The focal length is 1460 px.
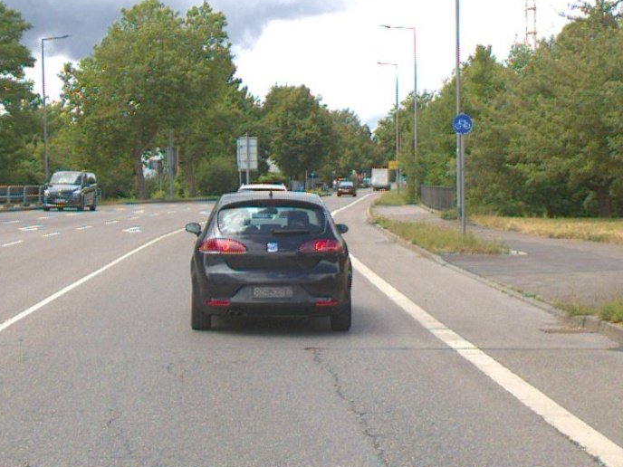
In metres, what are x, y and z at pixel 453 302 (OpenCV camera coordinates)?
(1.90, 0.89, 19.90)

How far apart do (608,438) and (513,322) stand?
7878 mm

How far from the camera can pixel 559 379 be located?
1186cm

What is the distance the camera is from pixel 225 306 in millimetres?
14697

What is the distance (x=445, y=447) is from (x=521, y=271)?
17.5 m

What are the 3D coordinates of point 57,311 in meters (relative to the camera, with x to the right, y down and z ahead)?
(-3.10, 0.91, 17.78)

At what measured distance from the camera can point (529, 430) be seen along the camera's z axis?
9.37 m

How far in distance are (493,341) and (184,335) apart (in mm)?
3140

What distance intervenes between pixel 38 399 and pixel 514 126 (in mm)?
37144

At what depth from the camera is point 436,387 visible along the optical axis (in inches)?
450

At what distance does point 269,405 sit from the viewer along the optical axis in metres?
10.4

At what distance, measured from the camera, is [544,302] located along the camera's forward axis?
19.2 meters

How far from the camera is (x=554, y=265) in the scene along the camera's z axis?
2681 cm

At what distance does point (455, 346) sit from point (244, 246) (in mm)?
2296

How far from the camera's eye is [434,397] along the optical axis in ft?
35.5

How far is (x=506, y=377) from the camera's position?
11.9m

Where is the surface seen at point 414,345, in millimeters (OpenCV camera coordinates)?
(993, 1031, 14258)

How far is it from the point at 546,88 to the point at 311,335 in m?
37.2
